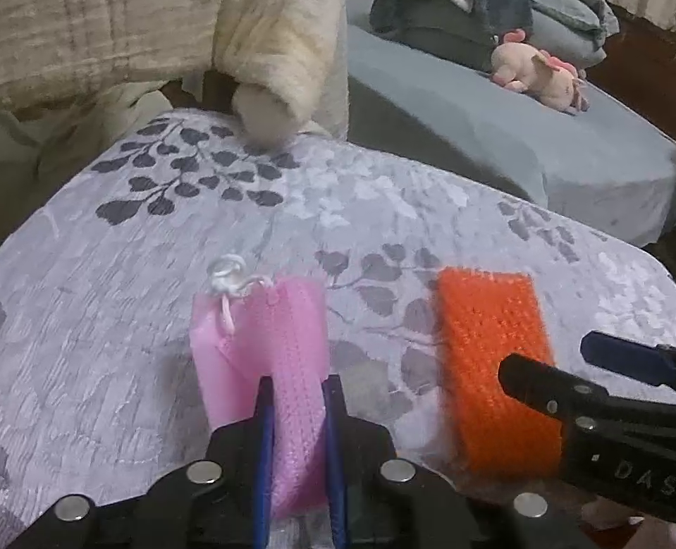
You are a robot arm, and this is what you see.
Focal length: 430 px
### Depth reading at the surface at (137,361), in cm? Write numbers in words.
seventeen centimetres

### Which is closer to where the photo was taken from, the surface at (6,511) or the surface at (486,420)?
the surface at (6,511)

### How far is the surface at (366,368) from where the picture was taken, in cm? Write numbers in words.
twenty-one centimetres

### If I'm looking through this camera, how far away is the surface at (517,442), in cm? Write numbers in words.
eighteen centimetres

### How far back from the lens is the surface at (106,389), in cm? Write numbers in words.
sixteen centimetres

